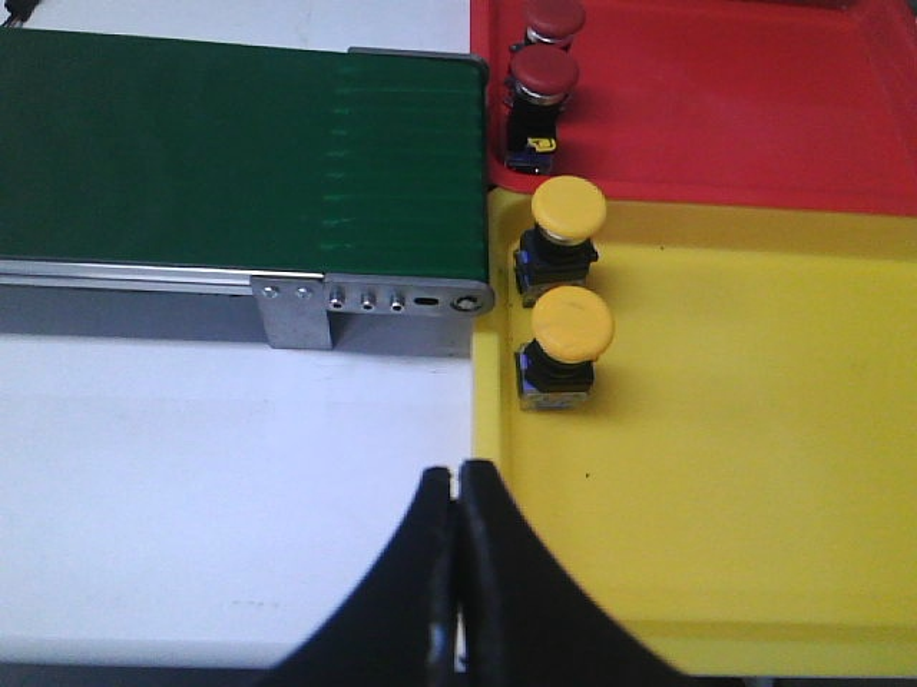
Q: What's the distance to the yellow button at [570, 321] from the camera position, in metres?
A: ~0.316 m
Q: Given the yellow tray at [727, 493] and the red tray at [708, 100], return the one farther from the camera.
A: The red tray
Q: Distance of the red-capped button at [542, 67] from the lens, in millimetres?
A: ~392 mm
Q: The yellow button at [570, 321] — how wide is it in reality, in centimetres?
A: ~3.7 cm
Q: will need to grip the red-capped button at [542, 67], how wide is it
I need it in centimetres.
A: ~3.7 cm
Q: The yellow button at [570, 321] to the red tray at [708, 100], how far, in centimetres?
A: ~27.2 cm
